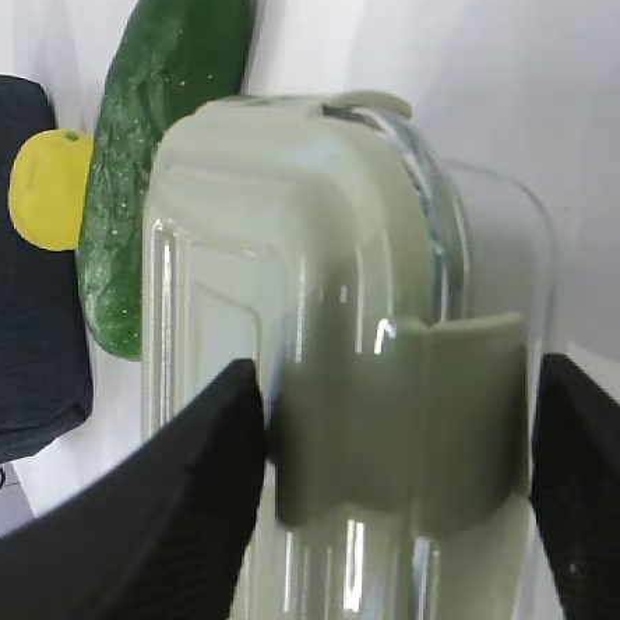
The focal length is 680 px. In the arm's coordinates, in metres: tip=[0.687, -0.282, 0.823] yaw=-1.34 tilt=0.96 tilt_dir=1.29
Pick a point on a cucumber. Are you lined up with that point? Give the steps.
Cucumber: at (180, 55)
Where the gripper would land if it went straight down: (393, 402)
Offset right in the image ≈ -0.137 m
Offset up in the image ≈ 0.095 m
Image right, in the arm's axes = (cos(yaw), sin(yaw)) = (cos(-1.34), sin(-1.34)) = (0.229, -0.973)
Image up, in the arm's axes = (-sin(yaw), cos(yaw)) = (0.973, 0.229)
Move = offset right × image right + offset up × image up = -0.137 × (0.229, -0.973) + 0.095 × (0.973, 0.229) = (0.061, 0.155) m
Target = tip + move = (0.687, -0.282) + (0.061, 0.155) = (0.748, -0.127) m
Length of the move = √(0.061² + 0.155²) = 0.167 m
Lined up (within 0.02 m)? 0.167 ≥ 0.02, so no
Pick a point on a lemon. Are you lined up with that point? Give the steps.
Lemon: at (50, 169)
Where the gripper would land if it went straight down: (393, 402)
Offset right in the image ≈ -0.291 m
Offset up in the image ≈ 0.069 m
Image right, in the arm's axes = (cos(yaw), sin(yaw)) = (cos(-1.34), sin(-1.34)) = (0.229, -0.973)
Image up, in the arm's axes = (-sin(yaw), cos(yaw)) = (0.973, 0.229)
Move = offset right × image right + offset up × image up = -0.291 × (0.229, -0.973) + 0.069 × (0.973, 0.229) = (0.000, 0.299) m
Target = tip + move = (0.687, -0.282) + (0.000, 0.299) = (0.687, 0.017) m
Length of the move = √(0.000² + 0.299²) = 0.299 m
Lined up (within 0.02 m)? 0.299 ≥ 0.02, so no
